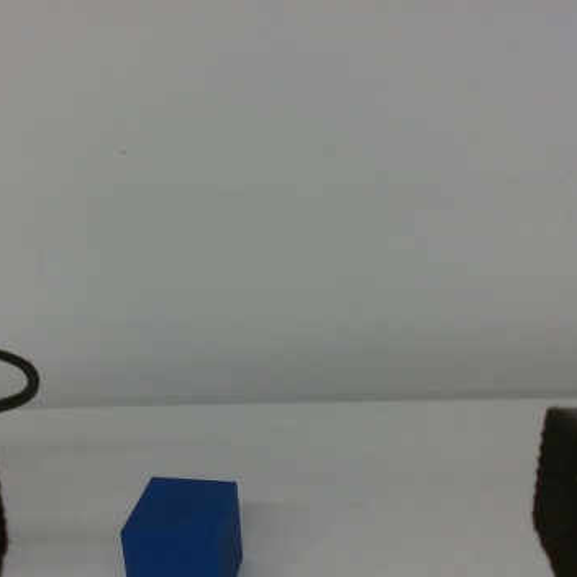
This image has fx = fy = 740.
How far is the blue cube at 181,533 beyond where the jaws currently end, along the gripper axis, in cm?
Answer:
21.1 cm
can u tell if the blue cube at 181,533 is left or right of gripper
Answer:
left
